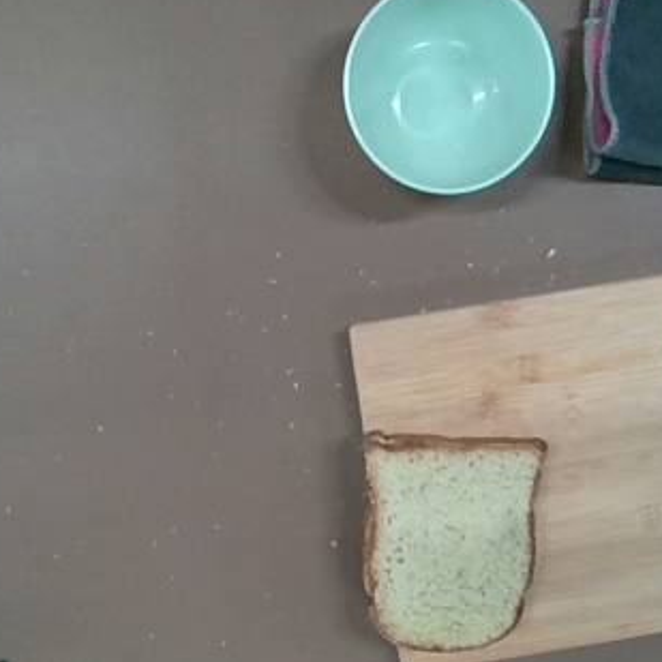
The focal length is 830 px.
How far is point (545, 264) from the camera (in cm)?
53.3
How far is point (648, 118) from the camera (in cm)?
48.9
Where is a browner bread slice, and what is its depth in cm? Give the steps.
Pixel: (450, 500)
Opposite edges: (446, 651), (455, 437)
Apparent size = √((455 − 446)² + (651 − 437)²) = 214 px
Physical size ≈ 14.2 cm
Depth = focal length × physical size ÷ apparent size = 830 × 14.2 ÷ 214 = 55.1 cm
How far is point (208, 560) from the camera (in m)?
0.56
